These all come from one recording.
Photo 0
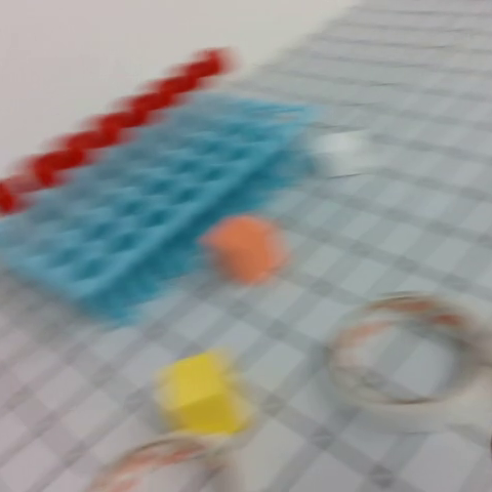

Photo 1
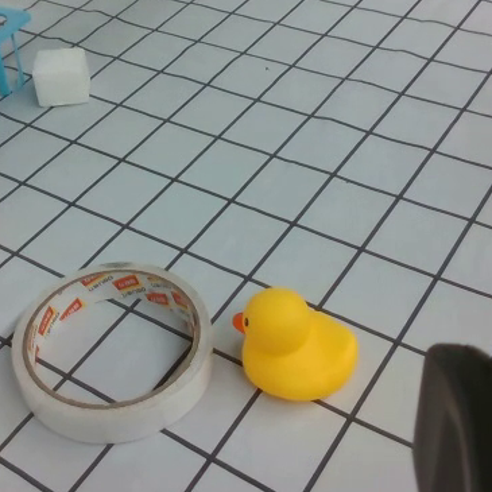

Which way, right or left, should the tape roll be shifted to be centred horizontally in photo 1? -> right
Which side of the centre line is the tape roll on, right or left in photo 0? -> right
